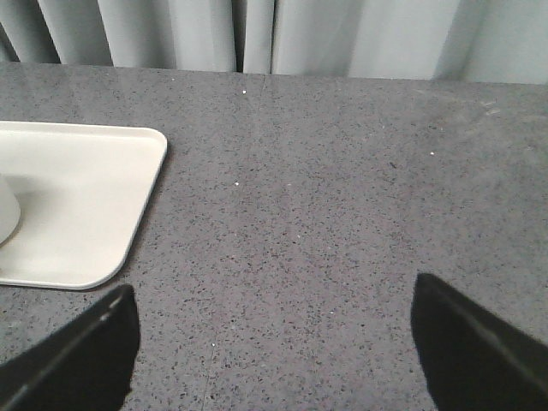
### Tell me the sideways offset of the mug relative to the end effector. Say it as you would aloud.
Left by ten inches

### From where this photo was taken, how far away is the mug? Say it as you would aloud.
Sixteen inches

